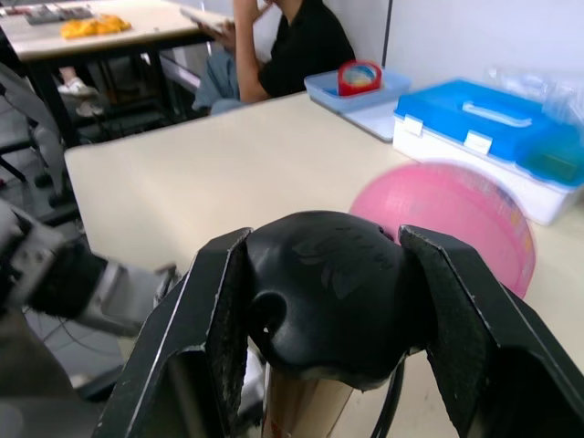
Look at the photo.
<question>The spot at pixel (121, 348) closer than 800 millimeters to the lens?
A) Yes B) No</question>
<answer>A</answer>
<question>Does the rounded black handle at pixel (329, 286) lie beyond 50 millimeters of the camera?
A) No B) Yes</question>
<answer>B</answer>
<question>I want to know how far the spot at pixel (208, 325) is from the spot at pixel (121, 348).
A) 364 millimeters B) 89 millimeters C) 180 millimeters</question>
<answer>A</answer>
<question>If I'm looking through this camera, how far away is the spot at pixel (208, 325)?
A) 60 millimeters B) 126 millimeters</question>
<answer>A</answer>
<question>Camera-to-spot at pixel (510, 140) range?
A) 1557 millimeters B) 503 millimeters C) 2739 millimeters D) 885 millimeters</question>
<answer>B</answer>
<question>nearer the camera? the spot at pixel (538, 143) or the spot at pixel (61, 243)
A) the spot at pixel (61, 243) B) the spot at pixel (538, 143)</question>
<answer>A</answer>
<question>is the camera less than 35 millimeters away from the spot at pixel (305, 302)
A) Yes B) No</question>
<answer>B</answer>
